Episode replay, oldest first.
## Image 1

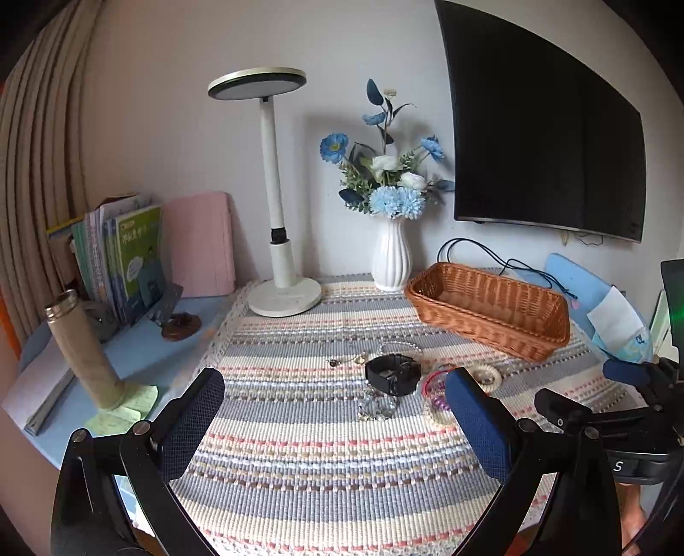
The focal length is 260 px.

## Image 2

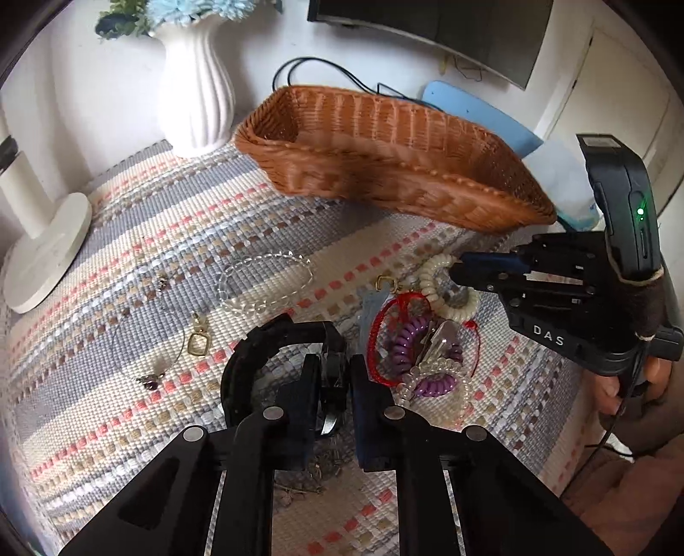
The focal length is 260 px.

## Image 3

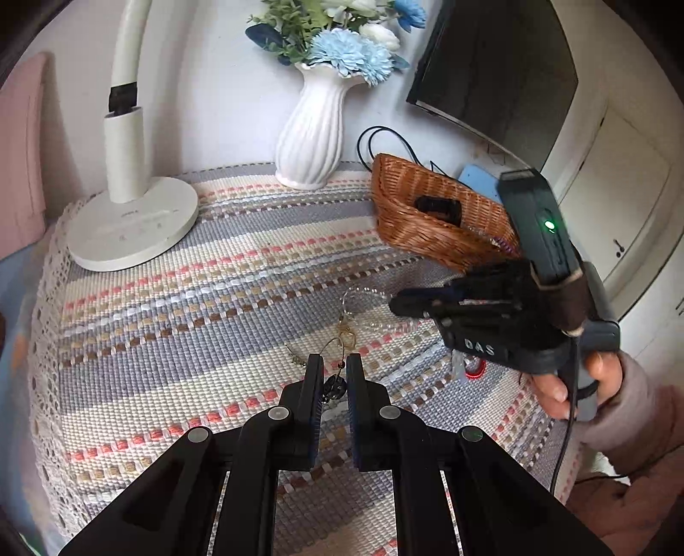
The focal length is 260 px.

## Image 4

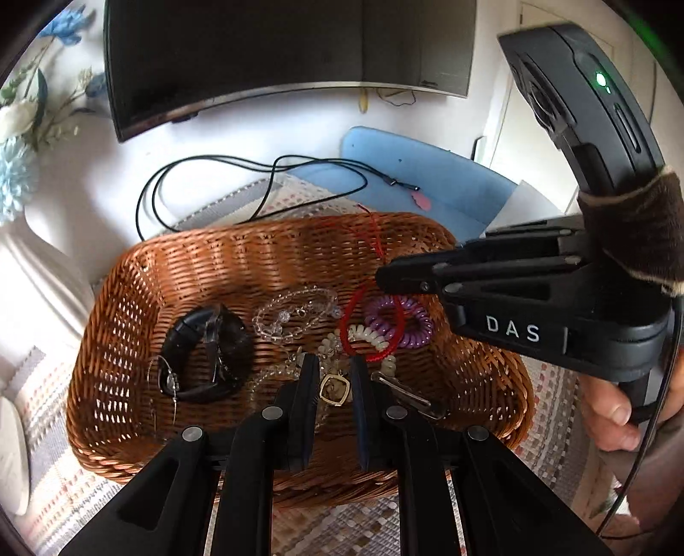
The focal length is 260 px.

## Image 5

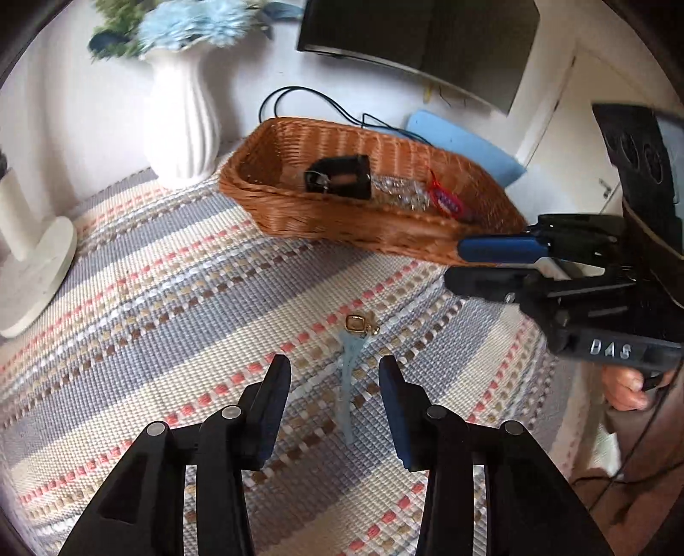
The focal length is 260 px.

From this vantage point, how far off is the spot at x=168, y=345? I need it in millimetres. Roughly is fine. approx. 150 millimetres
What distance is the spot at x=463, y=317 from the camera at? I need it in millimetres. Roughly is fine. approx. 212 millimetres
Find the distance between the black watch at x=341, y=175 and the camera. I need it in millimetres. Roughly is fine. approx. 243 millimetres
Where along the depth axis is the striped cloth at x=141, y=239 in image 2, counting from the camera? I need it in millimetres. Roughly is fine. approx. 179 millimetres
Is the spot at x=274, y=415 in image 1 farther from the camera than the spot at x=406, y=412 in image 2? yes
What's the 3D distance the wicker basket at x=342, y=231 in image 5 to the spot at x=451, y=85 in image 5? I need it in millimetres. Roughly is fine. approx. 511 millimetres
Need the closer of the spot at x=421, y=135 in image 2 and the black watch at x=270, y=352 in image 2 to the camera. the black watch at x=270, y=352 in image 2
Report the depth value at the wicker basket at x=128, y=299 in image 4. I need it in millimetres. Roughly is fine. approx. 170 millimetres
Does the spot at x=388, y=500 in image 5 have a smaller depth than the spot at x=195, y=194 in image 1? yes
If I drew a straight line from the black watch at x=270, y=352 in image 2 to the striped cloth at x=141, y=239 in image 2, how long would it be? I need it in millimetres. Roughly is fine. approx. 158 millimetres
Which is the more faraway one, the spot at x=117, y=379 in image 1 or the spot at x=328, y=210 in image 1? the spot at x=328, y=210 in image 1
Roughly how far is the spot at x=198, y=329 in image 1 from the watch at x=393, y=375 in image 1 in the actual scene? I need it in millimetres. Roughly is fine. approx. 390 millimetres
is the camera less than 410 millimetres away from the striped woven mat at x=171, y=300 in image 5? yes
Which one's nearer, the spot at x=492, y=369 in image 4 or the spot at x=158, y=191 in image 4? the spot at x=492, y=369 in image 4
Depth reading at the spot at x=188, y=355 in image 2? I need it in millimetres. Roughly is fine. approx. 142 millimetres
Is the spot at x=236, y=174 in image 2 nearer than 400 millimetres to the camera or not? yes
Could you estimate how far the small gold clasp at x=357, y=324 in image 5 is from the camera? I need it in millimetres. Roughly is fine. approx. 190 millimetres
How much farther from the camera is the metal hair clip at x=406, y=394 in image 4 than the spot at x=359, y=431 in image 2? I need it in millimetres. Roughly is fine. 80 millimetres
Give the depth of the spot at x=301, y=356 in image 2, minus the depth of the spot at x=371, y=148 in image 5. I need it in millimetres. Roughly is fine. -140 millimetres
